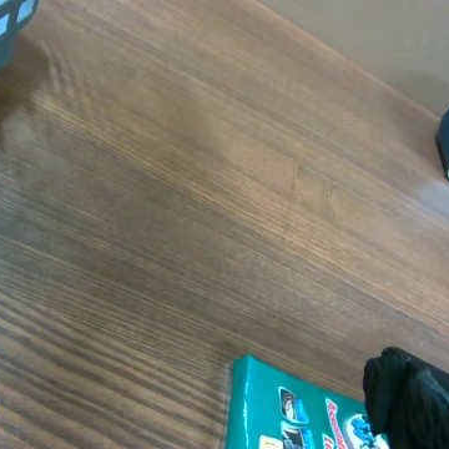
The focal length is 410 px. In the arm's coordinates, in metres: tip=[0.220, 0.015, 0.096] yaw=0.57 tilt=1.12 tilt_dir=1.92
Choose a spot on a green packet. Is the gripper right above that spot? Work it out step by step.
Green packet: at (287, 415)
Going straight down, the gripper lands at: (80, 434)
Gap right in the picture: about 0.099 m
Gap up in the picture: about 0.011 m
Picture right, in the arm's axes = (cos(yaw), sin(yaw)) = (cos(0.57), sin(0.57)) = (0.842, 0.540)
Picture up, in the arm's axes = (-sin(yaw), cos(yaw)) = (-0.540, 0.842)
Move = gap right * picture right + gap up * picture up = 0.099 * (0.842, 0.540) + 0.011 * (-0.540, 0.842) = (0.077, 0.063) m
New position = tip + move = (0.220, 0.015) + (0.077, 0.063) = (0.297, 0.078) m
Length of the move = sqrt(0.077^2 + 0.063^2) = 0.099 m
Lined up (within 0.02 m)? 0.099 >= 0.02, so no
